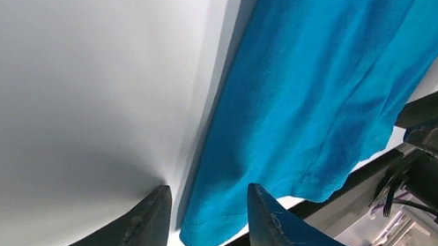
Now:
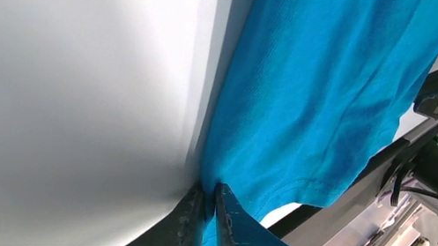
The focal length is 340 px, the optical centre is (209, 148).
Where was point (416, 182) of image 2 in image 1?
[409, 196]
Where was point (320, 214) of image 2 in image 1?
[314, 217]
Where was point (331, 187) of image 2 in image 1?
[328, 181]
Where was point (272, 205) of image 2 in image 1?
hidden
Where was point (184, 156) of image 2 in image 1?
[194, 129]
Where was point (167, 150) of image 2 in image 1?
[177, 119]
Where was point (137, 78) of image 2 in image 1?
[158, 41]
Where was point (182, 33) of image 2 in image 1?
[201, 3]
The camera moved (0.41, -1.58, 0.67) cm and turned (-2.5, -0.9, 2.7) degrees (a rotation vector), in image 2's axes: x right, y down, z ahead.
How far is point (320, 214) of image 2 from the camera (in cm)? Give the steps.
Same point in image 1: (314, 217)
Lens distortion: small
Without the rotation = (314, 217) rotated by (2.5, 0.9, -2.7) degrees = (322, 197)
Disparity in y = 197 − 214 = -17 px
Pixels from centre = 197 − 148 = 49 px
Depth = (focal length × move down − pixels from centre × move ahead) / disparity = (340 × (-1.58) − 49 × 0.67) / (-17) = (-537.2 − 32.83) / (-17) = -570.03 / (-17) = 33.5 cm
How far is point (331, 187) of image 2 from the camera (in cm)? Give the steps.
Same point in image 1: (328, 181)
Lens distortion: small
Without the rotation = (328, 181) rotated by (2.5, 0.9, -2.7) degrees = (335, 160)
Disparity in y = 160 − 187 = -27 px
Pixels from centre = 160 − 148 = 12 px
Depth = (focal length × move down − pixels from centre × move ahead) / disparity = (340 × (-1.58) − 12 × 0.67) / (-27) = (-537.2 − 8.04) / (-27) = -545.24 / (-27) = 20.2 cm
